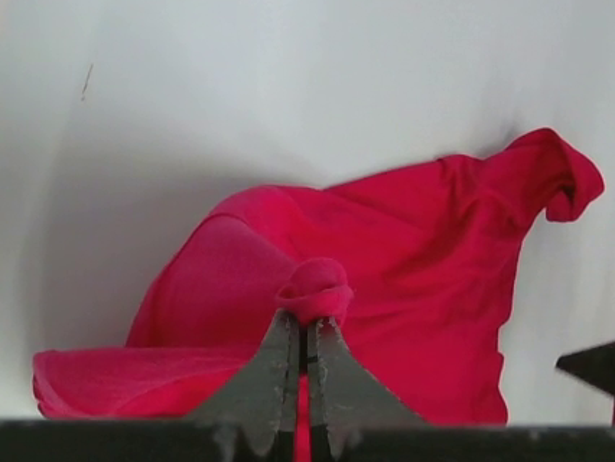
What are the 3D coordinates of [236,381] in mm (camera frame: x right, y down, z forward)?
(-12, 25, 93)

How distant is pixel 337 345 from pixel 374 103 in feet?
1.364

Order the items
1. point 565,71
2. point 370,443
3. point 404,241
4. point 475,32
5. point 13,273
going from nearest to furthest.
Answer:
point 370,443 → point 13,273 → point 404,241 → point 475,32 → point 565,71

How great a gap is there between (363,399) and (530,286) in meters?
0.575

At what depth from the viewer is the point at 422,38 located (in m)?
0.535

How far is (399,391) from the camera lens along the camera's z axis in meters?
0.494

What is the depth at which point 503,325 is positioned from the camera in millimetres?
586

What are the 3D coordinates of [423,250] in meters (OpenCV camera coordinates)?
(0.106, 0.018, 0.516)

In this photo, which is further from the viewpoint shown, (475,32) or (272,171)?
(475,32)

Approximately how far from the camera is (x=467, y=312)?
54.7 centimetres

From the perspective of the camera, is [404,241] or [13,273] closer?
[13,273]

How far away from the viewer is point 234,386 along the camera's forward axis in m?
0.091

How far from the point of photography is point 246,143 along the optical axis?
0.433 metres

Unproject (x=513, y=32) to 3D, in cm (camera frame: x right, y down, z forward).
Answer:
(22.0, -21.2, 60.7)

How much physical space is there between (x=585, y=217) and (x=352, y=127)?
0.351m

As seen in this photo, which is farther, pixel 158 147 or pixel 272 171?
pixel 272 171

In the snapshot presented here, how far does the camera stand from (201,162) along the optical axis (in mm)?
413

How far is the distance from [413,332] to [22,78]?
0.366 meters

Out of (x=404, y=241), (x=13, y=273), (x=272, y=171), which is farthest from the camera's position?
(x=404, y=241)

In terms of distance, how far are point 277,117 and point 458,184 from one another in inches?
7.64

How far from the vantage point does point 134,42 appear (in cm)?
39.0

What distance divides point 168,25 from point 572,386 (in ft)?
1.897

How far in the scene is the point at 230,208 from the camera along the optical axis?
390 millimetres
